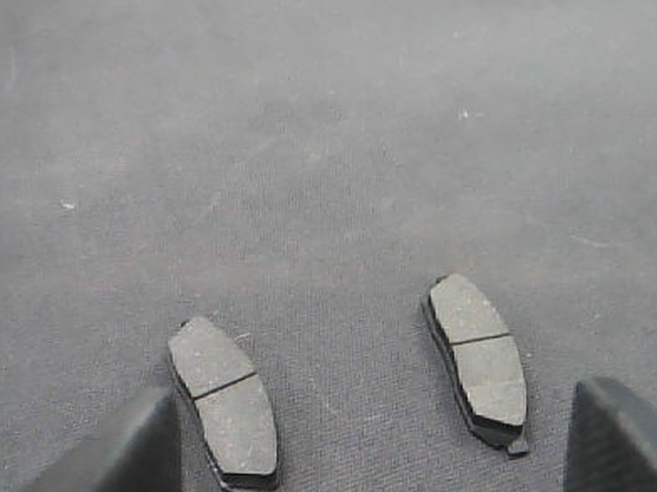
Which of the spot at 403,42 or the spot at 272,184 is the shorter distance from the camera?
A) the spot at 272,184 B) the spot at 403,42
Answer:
A
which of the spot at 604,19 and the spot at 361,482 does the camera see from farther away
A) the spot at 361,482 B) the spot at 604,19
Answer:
B
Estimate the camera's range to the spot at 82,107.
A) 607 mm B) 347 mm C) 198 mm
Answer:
A
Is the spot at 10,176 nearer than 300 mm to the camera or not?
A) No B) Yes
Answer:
A
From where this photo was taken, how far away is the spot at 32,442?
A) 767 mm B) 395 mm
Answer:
B
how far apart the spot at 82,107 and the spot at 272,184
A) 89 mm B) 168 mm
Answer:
B
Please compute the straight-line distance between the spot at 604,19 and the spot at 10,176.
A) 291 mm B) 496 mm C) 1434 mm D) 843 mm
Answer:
B
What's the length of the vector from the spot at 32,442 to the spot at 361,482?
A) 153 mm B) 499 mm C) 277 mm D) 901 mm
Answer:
A
